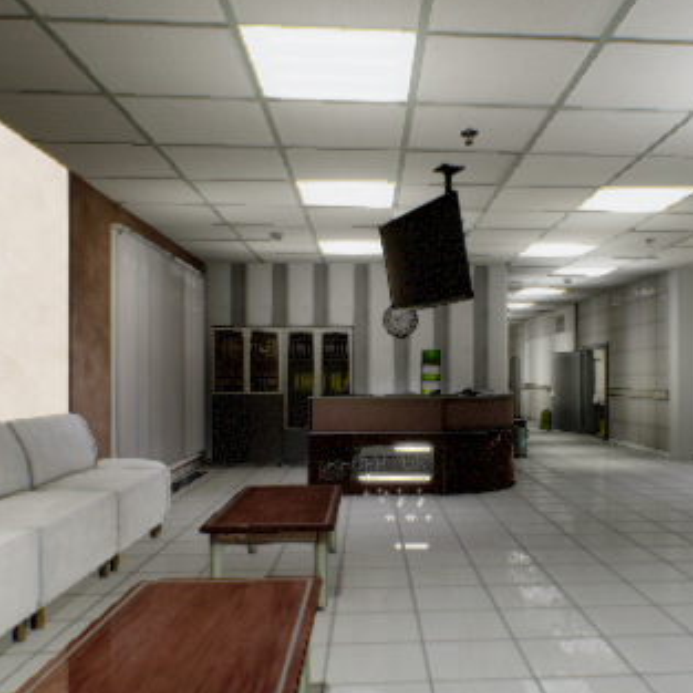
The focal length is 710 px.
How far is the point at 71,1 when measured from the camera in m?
3.76

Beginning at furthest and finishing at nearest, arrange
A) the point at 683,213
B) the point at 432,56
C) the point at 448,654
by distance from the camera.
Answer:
the point at 683,213
the point at 432,56
the point at 448,654

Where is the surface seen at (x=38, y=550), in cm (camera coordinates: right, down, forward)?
(-166, 113, 406)

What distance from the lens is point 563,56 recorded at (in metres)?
4.07

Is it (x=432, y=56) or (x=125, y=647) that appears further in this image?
(x=432, y=56)

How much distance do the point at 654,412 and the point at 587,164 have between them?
7921 millimetres

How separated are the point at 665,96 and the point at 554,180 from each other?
2.05m

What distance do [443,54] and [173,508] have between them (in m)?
5.66

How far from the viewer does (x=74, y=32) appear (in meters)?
4.09

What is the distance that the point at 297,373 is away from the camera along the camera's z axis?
1149 centimetres

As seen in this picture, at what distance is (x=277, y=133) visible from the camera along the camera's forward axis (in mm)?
5633

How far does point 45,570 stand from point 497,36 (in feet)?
12.7

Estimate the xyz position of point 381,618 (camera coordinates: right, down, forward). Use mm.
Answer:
(228, 1618, 4125)

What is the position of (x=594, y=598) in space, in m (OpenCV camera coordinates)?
(1.61, 1.63, 4.34)

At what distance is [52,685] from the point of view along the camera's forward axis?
2.13m

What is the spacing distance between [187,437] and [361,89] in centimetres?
681

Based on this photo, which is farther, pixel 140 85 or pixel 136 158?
pixel 136 158

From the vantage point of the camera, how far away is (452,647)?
11.9 ft

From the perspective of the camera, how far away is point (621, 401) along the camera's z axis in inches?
563

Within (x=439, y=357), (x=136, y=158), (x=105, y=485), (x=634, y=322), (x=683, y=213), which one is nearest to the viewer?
(x=105, y=485)

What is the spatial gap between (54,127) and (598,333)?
13003 mm

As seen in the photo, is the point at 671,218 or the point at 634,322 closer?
the point at 671,218

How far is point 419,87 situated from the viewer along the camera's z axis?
181 inches
